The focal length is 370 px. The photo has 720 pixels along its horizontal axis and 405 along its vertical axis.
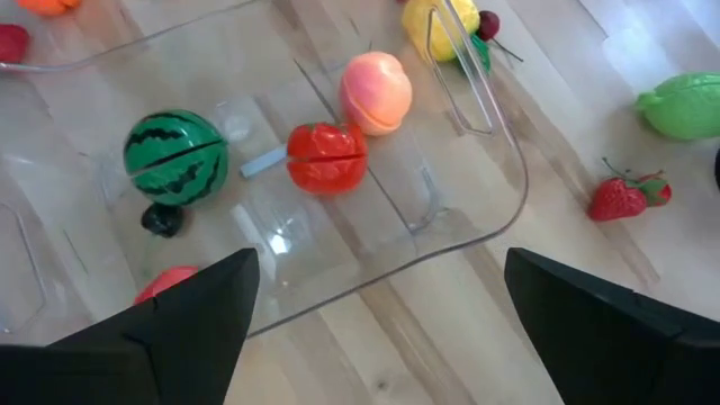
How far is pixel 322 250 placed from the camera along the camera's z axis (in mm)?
269

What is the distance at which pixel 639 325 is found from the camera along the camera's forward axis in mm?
65

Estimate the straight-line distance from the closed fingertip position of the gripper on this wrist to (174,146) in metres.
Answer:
0.166

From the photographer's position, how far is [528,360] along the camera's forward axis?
268 millimetres

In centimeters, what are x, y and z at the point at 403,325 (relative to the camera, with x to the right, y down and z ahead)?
(3.3, 9.1, 26.6)

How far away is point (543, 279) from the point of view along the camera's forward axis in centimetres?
9.0

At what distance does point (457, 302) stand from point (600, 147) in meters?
0.169

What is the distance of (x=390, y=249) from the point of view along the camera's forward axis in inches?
10.72

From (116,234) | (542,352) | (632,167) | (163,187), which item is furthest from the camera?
(632,167)

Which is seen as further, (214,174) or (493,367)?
(493,367)

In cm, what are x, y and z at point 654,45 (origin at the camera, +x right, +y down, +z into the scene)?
(24.9, -13.0, 30.3)

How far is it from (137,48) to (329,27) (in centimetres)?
14.9

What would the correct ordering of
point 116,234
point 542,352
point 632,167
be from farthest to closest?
point 632,167
point 116,234
point 542,352

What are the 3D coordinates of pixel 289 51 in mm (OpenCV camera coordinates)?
(-53, -118, 286)

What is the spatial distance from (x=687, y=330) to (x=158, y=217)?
263mm

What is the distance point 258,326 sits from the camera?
0.856ft

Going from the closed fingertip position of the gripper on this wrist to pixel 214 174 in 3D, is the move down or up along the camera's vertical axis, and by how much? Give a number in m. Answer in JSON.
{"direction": "up", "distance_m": 0.035}

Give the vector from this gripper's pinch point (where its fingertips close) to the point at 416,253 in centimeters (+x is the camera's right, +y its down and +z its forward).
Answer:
(3.4, 2.1, 16.4)

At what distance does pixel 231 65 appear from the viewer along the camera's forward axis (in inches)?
11.11

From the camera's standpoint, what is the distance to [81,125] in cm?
27.1

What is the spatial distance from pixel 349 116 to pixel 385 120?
0.025 m

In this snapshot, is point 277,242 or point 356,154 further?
point 277,242

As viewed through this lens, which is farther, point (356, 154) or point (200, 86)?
point (200, 86)

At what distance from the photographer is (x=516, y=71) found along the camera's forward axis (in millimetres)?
294

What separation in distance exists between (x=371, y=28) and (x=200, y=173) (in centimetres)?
17.6

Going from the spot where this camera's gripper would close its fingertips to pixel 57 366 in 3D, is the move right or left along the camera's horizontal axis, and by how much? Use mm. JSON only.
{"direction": "left", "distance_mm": 44}

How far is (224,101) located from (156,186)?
0.092 metres
